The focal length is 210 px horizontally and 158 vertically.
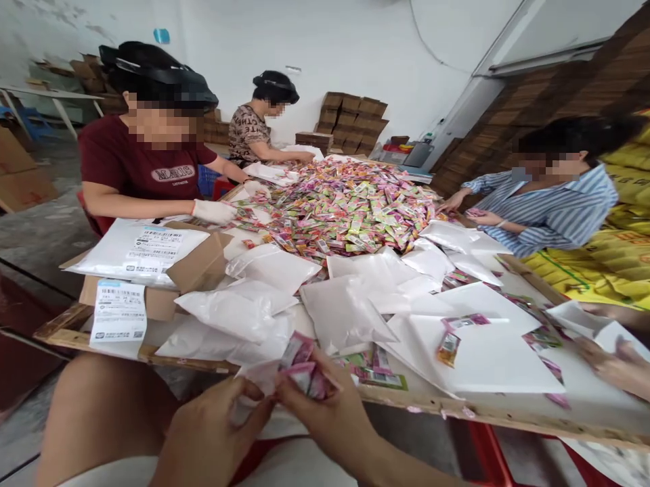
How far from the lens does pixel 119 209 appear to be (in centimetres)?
48.7

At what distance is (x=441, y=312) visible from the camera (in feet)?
1.924

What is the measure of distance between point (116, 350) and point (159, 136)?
653mm

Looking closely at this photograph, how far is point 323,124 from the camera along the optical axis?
377.7cm

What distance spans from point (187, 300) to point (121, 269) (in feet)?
0.455

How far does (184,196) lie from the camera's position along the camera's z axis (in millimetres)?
743

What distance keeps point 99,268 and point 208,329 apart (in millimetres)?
228

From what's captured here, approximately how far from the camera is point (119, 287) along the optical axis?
0.982 feet

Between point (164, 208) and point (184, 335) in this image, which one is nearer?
point (184, 335)

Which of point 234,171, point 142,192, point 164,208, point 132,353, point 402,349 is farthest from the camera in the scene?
point 234,171

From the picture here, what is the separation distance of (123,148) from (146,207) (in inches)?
9.05

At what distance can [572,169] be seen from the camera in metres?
0.977

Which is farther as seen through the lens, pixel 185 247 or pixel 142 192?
pixel 142 192

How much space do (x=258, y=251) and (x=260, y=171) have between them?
0.803 metres

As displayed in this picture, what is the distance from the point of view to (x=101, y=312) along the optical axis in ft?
0.993

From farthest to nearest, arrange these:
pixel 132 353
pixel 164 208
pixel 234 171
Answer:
pixel 234 171 > pixel 164 208 > pixel 132 353

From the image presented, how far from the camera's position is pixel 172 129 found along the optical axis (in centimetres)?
52.5

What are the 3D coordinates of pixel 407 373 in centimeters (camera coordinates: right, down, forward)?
(15.1, 32.7, 43.4)

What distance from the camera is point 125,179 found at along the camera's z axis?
55.3 centimetres

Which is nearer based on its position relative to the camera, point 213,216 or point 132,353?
point 132,353

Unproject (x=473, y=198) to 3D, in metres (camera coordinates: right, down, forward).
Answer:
(1.456, -0.607, 2.348)

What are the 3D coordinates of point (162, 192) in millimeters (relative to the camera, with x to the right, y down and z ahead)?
(-576, -240, 663)

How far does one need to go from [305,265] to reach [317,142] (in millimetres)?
1864
